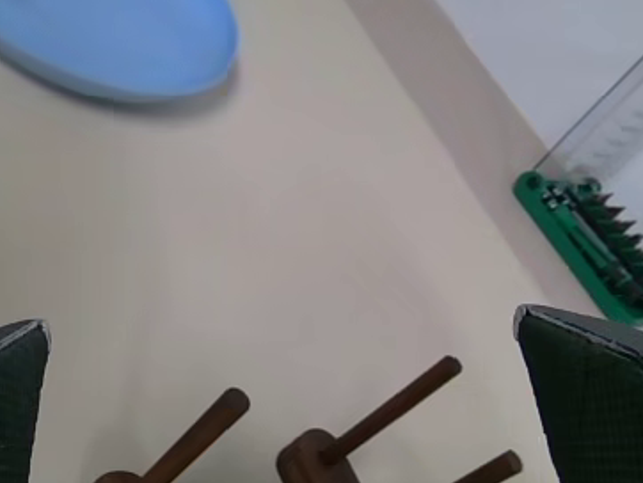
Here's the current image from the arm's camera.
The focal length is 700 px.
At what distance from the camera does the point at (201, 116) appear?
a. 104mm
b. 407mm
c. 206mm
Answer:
b
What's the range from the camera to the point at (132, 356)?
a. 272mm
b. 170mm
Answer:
a
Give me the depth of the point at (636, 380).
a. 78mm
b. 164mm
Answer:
a
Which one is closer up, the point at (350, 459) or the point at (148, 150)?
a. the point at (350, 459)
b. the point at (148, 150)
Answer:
a
